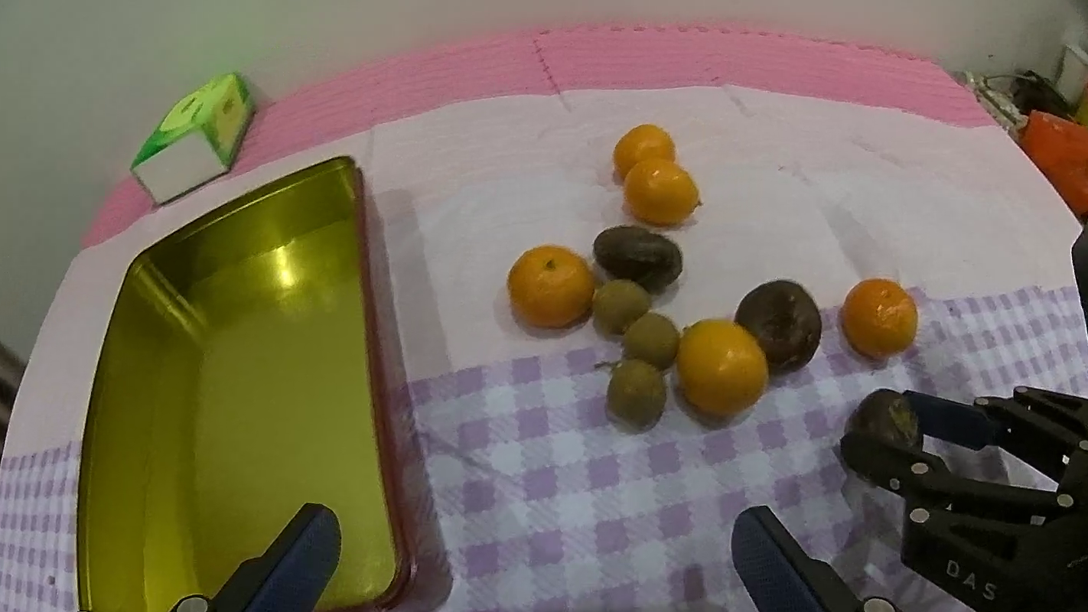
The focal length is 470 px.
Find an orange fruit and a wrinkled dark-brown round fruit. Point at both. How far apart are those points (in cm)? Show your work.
Orange fruit: at (552, 282), depth ≈ 19.8 cm
Wrinkled dark-brown round fruit: at (637, 255), depth ≈ 20.1 cm
Difference in the image plane ≈ 4.0 cm
Depth difference = 20.1 - 19.8 = 0.3 cm
Distance = √(difference in the image plane² + depth difference²) = √(4.0² + 0.3²) = 4.0 cm
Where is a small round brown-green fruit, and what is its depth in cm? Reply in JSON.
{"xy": [782, 317], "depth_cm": 18.2}
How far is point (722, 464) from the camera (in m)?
0.180
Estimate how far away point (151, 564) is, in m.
0.168
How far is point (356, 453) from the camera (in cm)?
19.4
